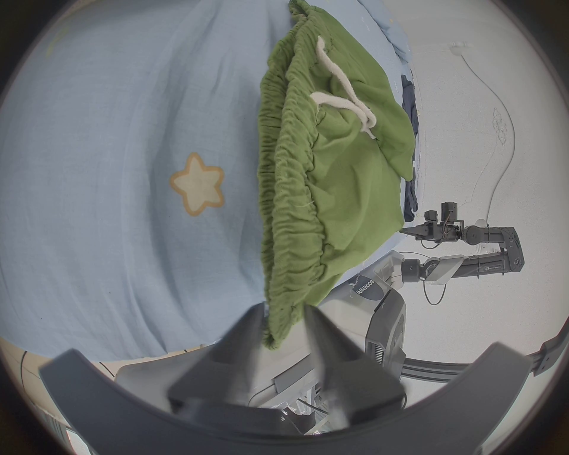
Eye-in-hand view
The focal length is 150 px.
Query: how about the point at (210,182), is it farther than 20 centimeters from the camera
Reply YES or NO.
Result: NO
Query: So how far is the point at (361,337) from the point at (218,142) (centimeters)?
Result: 28.9
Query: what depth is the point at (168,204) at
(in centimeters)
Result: 7.9
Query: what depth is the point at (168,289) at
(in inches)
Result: 3.4
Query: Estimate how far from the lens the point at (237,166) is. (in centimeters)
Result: 10.2
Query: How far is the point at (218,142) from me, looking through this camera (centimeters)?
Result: 9.0
